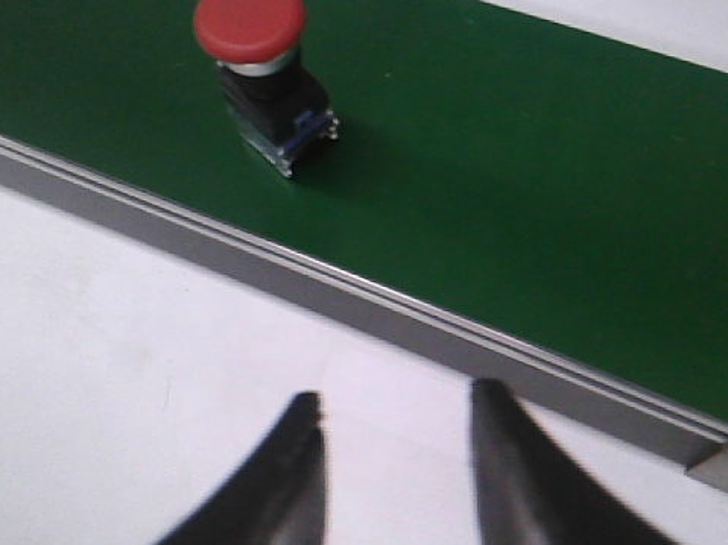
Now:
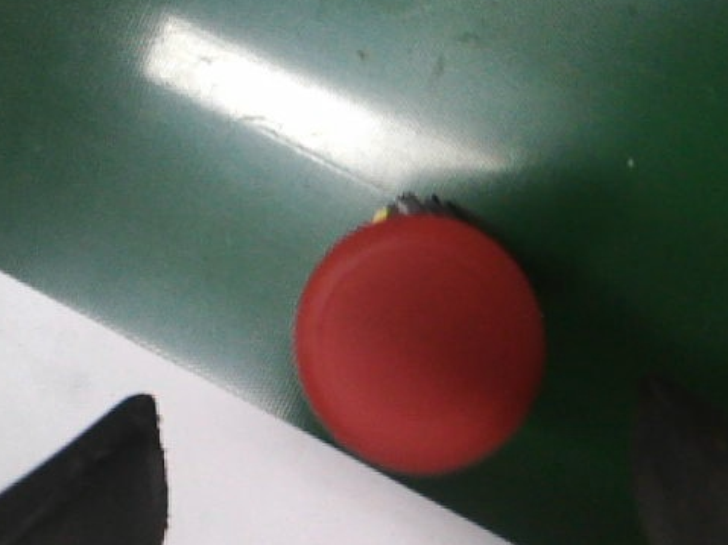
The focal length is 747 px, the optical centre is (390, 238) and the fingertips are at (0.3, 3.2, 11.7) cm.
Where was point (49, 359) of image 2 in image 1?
[121, 337]
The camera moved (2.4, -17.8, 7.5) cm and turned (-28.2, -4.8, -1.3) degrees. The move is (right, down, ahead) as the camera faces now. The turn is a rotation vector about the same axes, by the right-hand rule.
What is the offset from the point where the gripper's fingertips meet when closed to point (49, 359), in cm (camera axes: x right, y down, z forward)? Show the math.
Match in image 1: (121, 337)
Lens distortion: small
Without the rotation = (121, 337) rotated by (28.2, 4.8, 1.3) degrees = (179, -47)
Parallax in y = -47 - 359 = -406 px
Pixels from centre = -47 - 238 = -285 px
Depth = (focal length · move down - pixels from centre · move ahead) / parallax = (747 · (-17.8) - (-285) · 7.5) / (-406) = (-13296.6 - (-2137.5)) / (-406) = -11159.1 / (-406) = 27.5 cm
Right of the camera = (x - centre x) · depth / focal length = (49 - 390) · 27.5 / 747 = -12.6 cm
Down from the camera = (y - centre y) · depth / focal length = (359 - 238) · 27.5 / 747 = 4.5 cm
From the fingertips = (right, down, depth) - fingertips = (-12.6, 4.5, 27.5) - (0.3, 3.2, 11.7) = (-12.9, 1.3, 15.8) cm
Between the fingers? no
